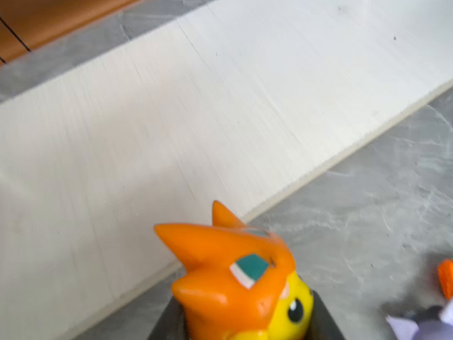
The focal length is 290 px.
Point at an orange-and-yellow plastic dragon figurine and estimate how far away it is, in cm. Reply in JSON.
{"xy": [243, 295], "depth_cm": 7.0}
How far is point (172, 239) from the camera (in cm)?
8.4
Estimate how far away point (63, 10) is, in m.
0.405
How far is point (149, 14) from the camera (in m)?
0.401
